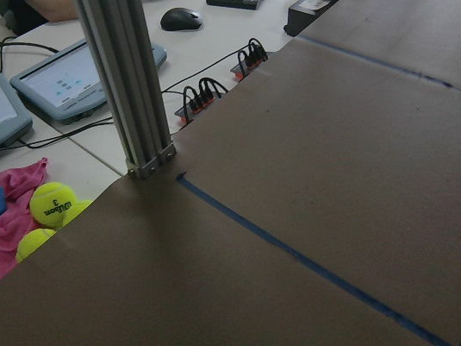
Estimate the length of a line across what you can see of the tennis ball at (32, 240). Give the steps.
Physical size ≈ 5.0 cm
Edge pixels: (16, 254), (46, 229)
Size in pixels = √((46 − 16)² + (254 − 229)²) = 39 px
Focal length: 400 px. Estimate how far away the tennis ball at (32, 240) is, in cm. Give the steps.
Distance = focal length × physical size / size in pixels = 400 × 5.0 / 39 = 51.3 cm
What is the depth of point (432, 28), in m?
0.754
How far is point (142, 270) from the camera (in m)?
0.447
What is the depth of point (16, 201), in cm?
64.7
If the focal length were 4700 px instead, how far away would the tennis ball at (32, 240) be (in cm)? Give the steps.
Distance = focal length × physical size / size in pixels = 4700 × 5.0 / 39 = 602.6 cm
